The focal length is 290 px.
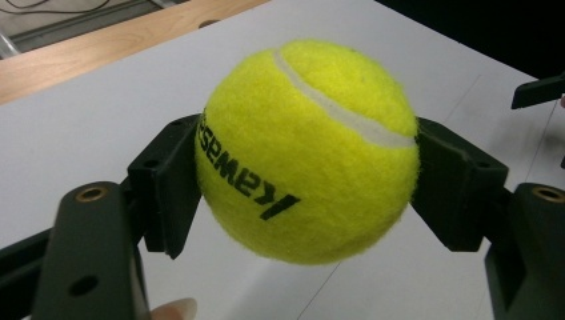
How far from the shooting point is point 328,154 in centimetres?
7.0

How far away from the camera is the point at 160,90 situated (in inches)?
11.34

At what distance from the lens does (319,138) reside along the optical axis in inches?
2.74

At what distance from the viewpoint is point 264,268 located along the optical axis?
19.9cm

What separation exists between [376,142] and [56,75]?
37.2 cm

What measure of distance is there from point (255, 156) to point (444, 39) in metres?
0.493

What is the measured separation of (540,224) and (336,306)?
0.155 m

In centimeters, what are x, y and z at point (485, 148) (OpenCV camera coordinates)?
(21.8, -1.2, 30.7)

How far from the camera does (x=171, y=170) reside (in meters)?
0.079

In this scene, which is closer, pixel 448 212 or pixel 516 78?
pixel 448 212

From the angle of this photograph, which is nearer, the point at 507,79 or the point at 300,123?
the point at 300,123

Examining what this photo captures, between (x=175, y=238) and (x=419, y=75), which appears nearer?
(x=175, y=238)

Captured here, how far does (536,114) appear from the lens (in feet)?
1.178

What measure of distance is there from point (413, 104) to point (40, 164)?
0.363 metres

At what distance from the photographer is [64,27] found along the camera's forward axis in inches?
57.14

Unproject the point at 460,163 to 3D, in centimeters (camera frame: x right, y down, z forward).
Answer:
(4.9, 0.1, 8.0)

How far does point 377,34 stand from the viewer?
1.399ft
